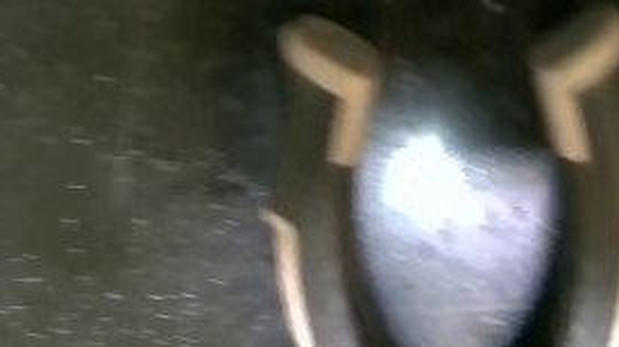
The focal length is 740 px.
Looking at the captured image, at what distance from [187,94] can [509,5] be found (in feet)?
0.164

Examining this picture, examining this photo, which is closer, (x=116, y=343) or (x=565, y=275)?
(x=565, y=275)

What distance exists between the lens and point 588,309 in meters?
0.108

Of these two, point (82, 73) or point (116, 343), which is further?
point (116, 343)

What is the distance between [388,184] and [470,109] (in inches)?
0.71

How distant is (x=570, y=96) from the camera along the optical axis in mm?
96

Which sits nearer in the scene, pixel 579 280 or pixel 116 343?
pixel 579 280

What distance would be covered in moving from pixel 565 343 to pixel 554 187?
2.5 centimetres

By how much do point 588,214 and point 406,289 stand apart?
37 millimetres

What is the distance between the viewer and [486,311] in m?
0.128

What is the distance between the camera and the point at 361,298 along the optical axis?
0.412 feet

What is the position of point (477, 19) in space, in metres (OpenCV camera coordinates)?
(0.024, -0.022, 0.107)

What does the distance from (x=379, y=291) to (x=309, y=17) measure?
48 mm

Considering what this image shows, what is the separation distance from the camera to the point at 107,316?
5.44 inches

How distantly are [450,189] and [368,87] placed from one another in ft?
0.077

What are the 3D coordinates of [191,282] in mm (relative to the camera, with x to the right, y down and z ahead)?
(-21, 20, 133)

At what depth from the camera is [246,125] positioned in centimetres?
11.9

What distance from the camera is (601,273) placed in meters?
0.105

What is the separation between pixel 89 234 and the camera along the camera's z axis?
0.131m

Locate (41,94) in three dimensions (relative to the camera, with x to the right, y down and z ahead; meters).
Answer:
(-0.040, -0.012, 0.121)

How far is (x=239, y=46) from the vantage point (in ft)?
0.372
